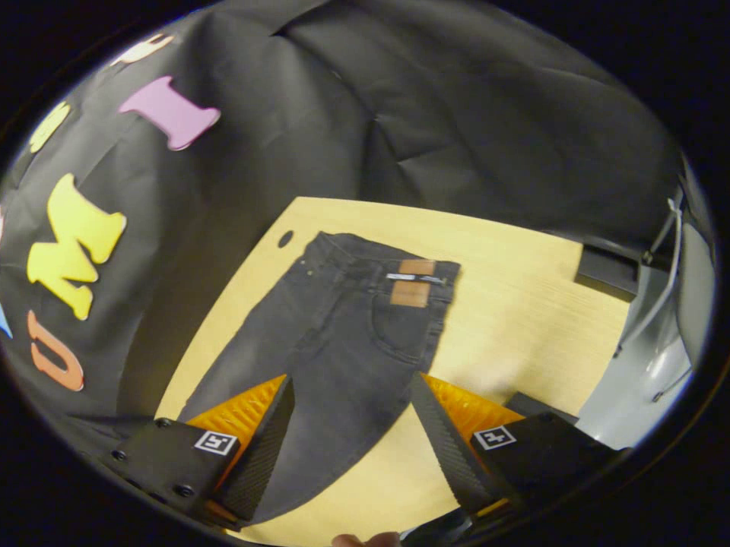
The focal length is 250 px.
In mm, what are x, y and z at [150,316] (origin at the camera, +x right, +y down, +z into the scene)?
(-593, 132, 476)

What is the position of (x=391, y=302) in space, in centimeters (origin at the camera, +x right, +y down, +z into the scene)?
(3.1, 3.9, 28.2)

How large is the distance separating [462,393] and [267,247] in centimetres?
61.8

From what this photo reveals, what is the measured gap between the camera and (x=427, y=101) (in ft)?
1.88

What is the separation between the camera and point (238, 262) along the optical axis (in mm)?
642

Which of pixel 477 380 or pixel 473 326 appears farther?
pixel 473 326

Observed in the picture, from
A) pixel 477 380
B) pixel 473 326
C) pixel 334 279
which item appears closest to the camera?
pixel 477 380

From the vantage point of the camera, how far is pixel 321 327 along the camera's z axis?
13.03 inches

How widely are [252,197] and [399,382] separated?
63.0 cm

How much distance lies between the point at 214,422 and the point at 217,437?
20 millimetres

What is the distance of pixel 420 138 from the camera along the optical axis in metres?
0.72

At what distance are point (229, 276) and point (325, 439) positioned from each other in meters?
0.58

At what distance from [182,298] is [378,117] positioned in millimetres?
896

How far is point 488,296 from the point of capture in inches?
9.69

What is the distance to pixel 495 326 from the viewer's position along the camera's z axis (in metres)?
0.22

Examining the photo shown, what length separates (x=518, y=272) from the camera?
9.43 inches

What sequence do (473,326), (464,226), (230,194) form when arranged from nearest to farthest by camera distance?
1. (473,326)
2. (464,226)
3. (230,194)

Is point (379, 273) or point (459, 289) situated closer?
point (459, 289)

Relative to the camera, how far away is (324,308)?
1.133 ft

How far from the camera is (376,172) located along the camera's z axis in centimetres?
78.7

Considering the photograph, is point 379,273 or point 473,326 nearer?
point 473,326

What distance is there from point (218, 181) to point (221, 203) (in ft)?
0.22

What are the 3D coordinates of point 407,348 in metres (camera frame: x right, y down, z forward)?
(0.046, 0.091, 0.250)
